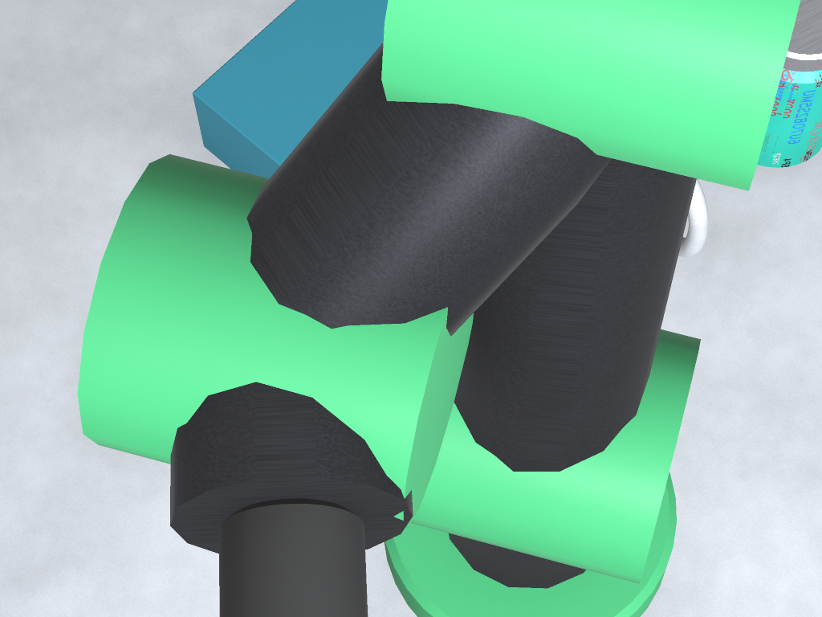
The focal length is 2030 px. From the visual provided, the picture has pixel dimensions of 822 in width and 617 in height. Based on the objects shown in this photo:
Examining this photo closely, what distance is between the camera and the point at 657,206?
0.69 meters

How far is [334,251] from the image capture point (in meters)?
0.67

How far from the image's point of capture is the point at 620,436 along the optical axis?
83.6cm

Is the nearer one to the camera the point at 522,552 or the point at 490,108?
the point at 490,108

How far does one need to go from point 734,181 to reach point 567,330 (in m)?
0.13

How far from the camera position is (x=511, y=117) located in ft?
2.07

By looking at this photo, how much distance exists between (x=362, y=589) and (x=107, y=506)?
0.36 metres

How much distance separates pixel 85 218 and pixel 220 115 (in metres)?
0.10

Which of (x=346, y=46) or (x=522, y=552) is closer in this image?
(x=522, y=552)

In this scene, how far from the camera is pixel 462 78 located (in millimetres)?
622

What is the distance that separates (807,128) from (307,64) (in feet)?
0.87

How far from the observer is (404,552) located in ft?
3.21

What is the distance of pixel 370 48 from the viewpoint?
107.1 cm

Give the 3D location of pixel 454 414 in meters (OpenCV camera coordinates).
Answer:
(0.018, 0.044, 0.845)

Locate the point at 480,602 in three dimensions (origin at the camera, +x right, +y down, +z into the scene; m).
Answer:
(0.033, 0.140, 0.968)

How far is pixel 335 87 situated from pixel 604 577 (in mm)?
291

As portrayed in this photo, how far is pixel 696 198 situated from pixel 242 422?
378mm

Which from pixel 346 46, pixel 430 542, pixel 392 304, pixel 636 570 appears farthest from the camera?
pixel 346 46

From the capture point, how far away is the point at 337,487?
2.235ft

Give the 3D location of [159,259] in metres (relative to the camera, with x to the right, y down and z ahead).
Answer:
(-0.086, -0.017, 0.693)

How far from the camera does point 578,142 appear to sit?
0.64 m

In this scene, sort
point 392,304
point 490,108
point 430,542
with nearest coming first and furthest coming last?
point 490,108
point 392,304
point 430,542

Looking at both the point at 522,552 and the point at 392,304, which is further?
the point at 522,552
